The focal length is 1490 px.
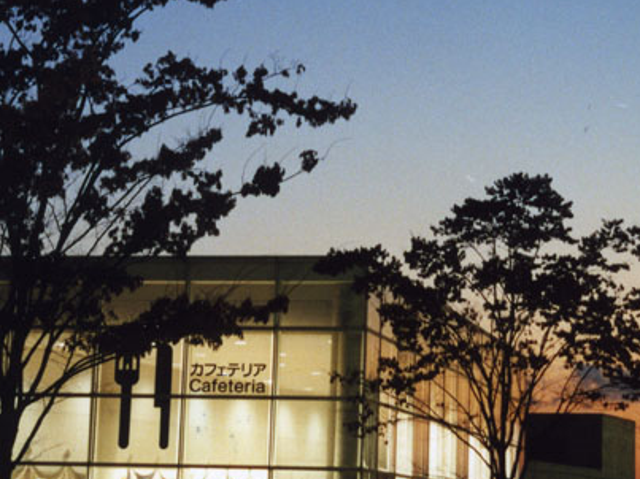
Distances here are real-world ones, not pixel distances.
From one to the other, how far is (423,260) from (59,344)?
41.4 ft

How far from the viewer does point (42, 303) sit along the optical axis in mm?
17967

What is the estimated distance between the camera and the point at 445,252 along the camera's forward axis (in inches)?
1021

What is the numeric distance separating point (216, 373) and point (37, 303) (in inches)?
737

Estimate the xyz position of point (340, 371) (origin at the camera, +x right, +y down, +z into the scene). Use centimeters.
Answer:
(49, 315, 3561)

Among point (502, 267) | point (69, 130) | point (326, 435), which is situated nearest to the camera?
point (69, 130)

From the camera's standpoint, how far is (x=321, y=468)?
35.4m

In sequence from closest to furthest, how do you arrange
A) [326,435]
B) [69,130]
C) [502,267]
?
[69,130], [502,267], [326,435]

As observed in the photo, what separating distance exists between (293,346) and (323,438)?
2306mm

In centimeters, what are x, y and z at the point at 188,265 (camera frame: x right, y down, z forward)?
(-313, 62, 3567)

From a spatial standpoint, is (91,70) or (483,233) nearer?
(91,70)

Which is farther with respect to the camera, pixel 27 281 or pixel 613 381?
pixel 613 381

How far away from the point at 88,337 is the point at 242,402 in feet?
54.1

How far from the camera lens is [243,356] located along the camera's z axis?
36119mm

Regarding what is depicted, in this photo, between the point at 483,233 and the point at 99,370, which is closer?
the point at 483,233

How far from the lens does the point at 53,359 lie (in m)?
34.7

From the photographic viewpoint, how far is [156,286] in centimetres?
3618

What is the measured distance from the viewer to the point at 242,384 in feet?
118

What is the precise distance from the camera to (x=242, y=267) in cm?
3554

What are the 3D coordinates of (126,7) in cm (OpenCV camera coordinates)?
(-243, -292, 1876)

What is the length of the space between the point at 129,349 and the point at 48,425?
1883 cm

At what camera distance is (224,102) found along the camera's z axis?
19.1 m

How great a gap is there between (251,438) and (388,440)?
3.92 metres
